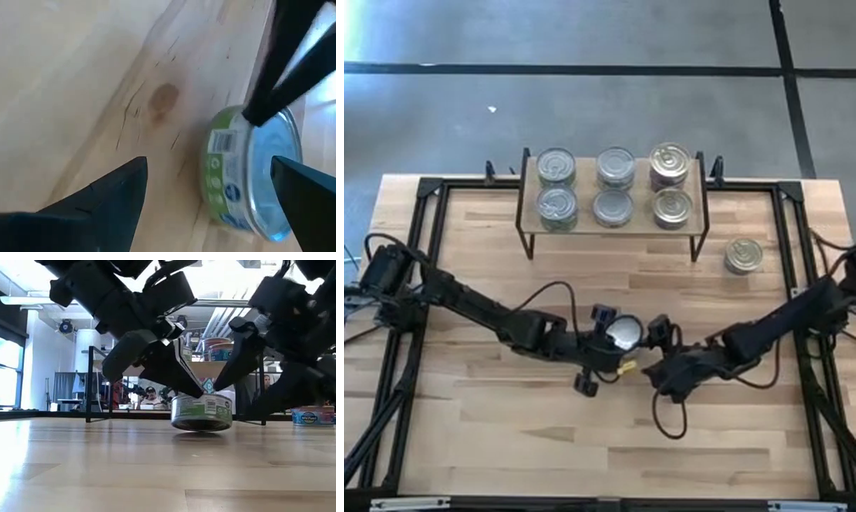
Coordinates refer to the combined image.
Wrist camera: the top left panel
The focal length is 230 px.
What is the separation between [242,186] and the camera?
0.376 ft

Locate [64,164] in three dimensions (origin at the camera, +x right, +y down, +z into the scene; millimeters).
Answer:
(-51, 19, 119)

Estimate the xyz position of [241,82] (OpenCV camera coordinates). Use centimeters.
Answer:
(6.7, -4.0, 20.3)

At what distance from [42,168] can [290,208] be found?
0.112 m

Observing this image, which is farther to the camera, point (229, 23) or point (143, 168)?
point (229, 23)

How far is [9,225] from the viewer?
0.038 m

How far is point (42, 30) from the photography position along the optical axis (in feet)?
0.428

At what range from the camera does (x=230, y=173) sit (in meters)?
0.120

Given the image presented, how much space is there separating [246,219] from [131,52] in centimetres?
12.4

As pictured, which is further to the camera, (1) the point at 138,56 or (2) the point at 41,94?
(1) the point at 138,56

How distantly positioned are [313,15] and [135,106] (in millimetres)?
105

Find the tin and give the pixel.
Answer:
[253, 175]

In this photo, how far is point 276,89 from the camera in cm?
10.4

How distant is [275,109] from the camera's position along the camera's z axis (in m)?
0.107

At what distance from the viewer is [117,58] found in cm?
14.8

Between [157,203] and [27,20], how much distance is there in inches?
4.86

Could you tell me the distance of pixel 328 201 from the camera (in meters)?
0.064
